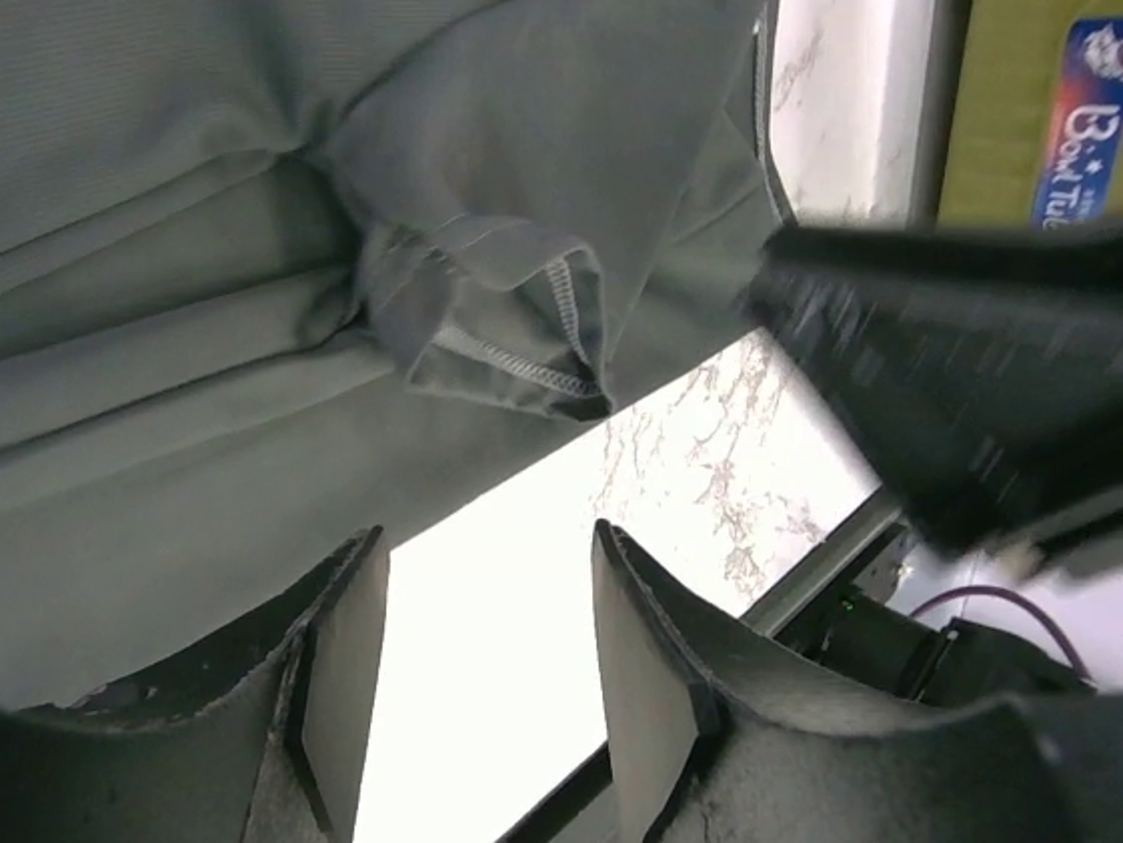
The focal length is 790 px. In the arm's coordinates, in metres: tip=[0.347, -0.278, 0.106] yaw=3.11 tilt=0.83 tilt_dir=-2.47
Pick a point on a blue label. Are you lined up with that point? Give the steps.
Blue label: at (1079, 157)
Where the gripper would land, going straight down: (278, 423)
Gap right in the picture ≈ 0.358 m
Gap up in the picture ≈ 0.062 m
Picture right, in the arm's axes = (cos(yaw), sin(yaw)) = (cos(3.11), sin(3.11)) = (-1.000, 0.032)
Picture up, in the arm's axes = (-sin(yaw), cos(yaw)) = (-0.032, -1.000)
Move = gap right × picture right + gap up × picture up = 0.358 × (-1.000, 0.032) + 0.062 × (-0.032, -1.000) = (-0.360, -0.051) m
Goal = tip + move = (0.347, -0.278) + (-0.360, -0.051) = (-0.013, -0.329) m
Length of the move = √((-0.360)² + (-0.051)²) = 0.364 m
Lined up (within 0.02 m)? 0.364 ≥ 0.02, so no
